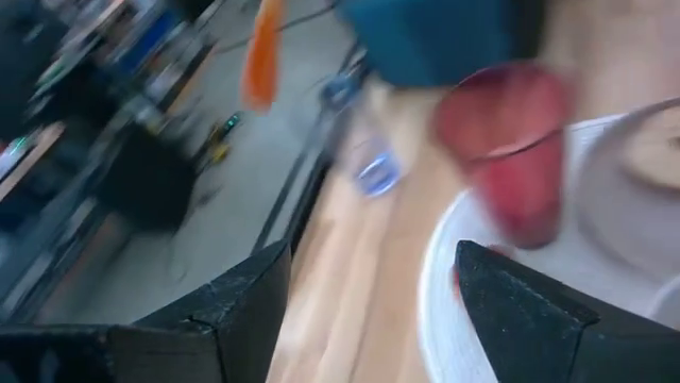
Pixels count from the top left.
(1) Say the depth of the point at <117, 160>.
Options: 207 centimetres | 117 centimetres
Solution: 207 centimetres
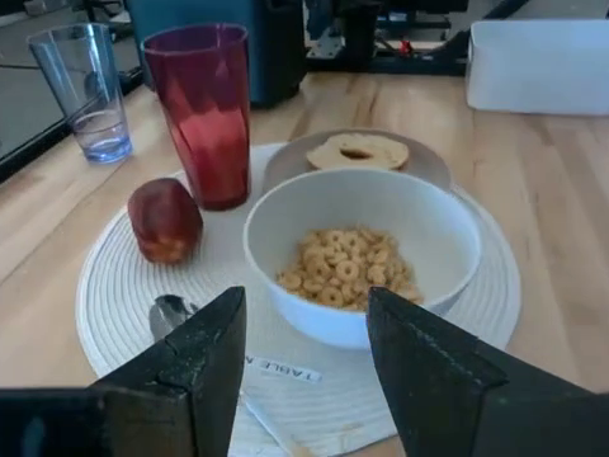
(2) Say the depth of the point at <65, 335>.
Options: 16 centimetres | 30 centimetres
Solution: 30 centimetres
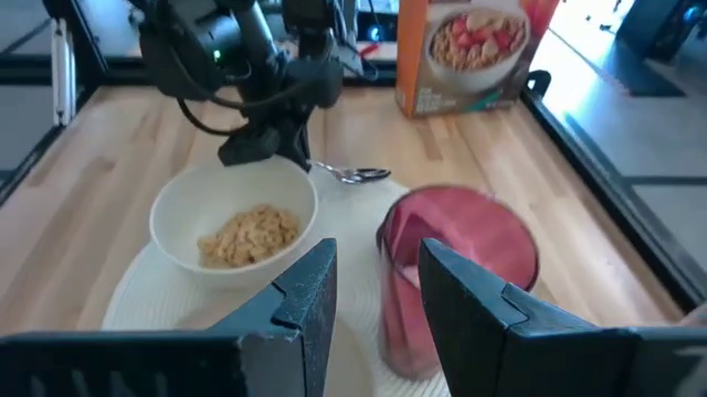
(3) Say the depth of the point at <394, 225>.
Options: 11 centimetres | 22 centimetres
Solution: 22 centimetres
